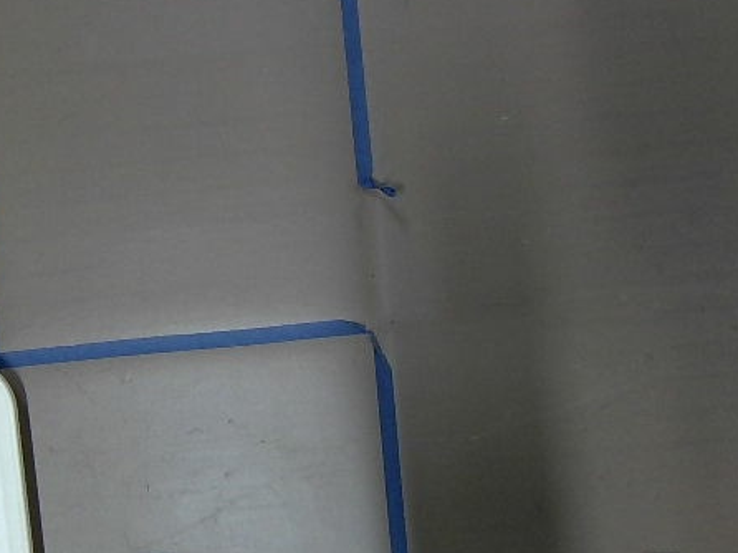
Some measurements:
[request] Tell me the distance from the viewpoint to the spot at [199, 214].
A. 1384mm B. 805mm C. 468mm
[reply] C.
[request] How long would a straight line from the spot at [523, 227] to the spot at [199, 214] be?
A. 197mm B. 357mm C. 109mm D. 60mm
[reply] A.
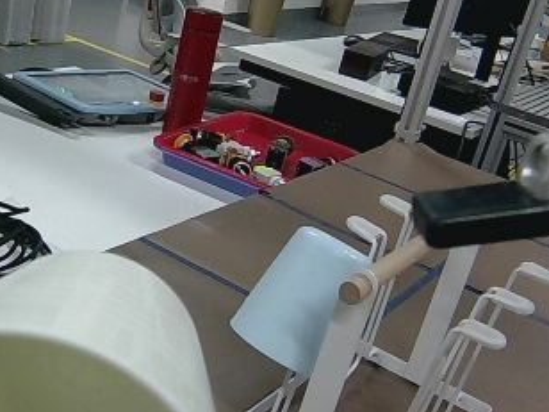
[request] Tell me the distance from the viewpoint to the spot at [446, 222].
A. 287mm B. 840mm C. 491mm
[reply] A.
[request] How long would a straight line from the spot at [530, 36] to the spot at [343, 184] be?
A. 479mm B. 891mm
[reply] B.
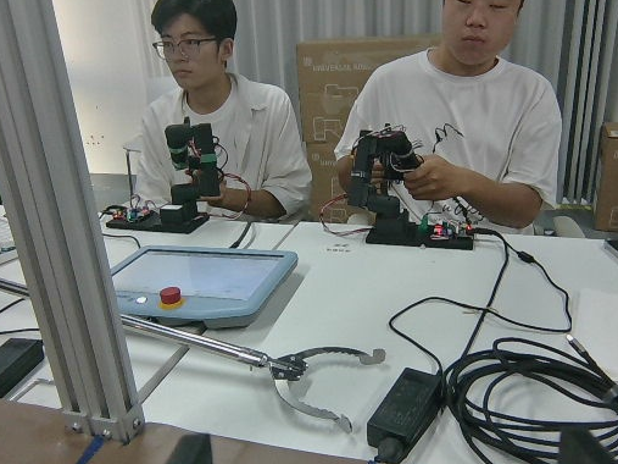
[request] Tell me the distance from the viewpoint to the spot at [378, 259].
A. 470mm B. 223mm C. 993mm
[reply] C.
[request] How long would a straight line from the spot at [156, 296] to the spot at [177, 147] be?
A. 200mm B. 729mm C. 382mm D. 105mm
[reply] C.
